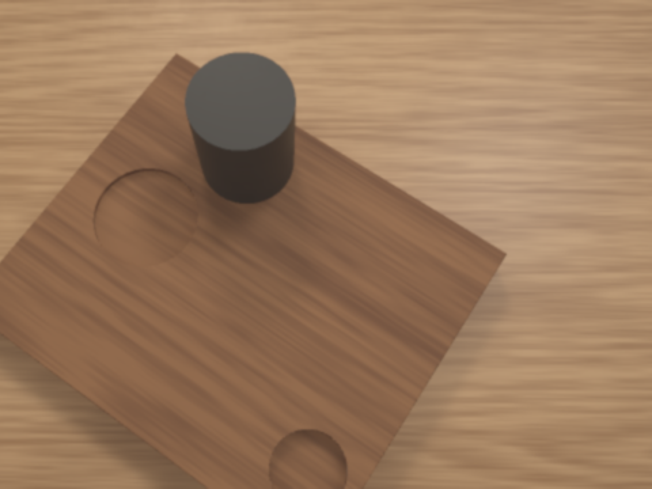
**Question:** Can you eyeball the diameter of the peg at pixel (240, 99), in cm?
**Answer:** 4.4

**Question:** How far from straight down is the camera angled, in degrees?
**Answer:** 18

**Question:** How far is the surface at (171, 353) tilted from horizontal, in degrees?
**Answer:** 0

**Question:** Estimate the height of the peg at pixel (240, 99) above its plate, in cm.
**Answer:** 5.7

